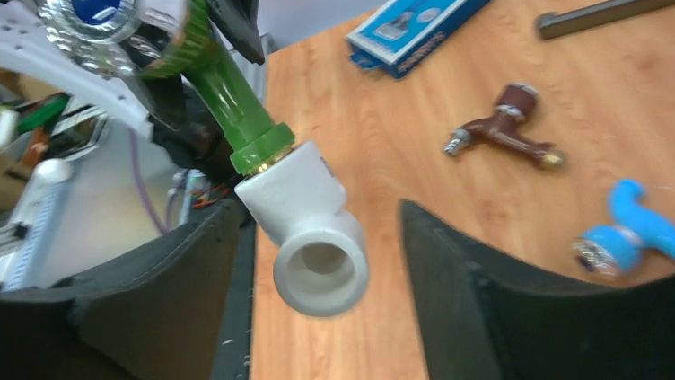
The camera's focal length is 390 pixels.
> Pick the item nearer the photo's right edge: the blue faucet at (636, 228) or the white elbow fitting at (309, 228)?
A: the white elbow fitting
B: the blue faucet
B: the blue faucet
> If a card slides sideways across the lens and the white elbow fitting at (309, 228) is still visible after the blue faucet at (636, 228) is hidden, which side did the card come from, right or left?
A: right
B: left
A: right
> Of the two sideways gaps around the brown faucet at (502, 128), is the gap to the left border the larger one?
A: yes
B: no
A: yes
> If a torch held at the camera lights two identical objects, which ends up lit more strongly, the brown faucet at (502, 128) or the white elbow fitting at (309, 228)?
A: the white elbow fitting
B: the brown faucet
A: the white elbow fitting
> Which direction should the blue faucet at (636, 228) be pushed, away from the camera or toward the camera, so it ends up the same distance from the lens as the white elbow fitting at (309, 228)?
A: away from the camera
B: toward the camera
B: toward the camera
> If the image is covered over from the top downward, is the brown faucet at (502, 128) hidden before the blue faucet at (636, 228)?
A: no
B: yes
B: yes
